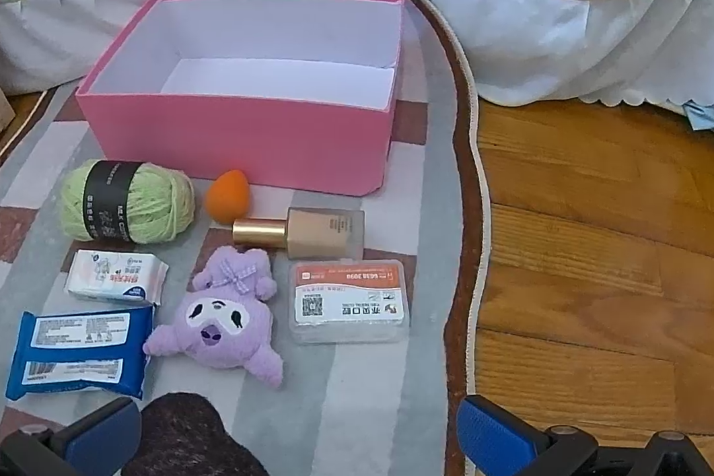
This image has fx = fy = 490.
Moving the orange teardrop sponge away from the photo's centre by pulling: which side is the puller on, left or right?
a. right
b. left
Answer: b. left
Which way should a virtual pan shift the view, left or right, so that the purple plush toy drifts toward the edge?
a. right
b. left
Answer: a. right
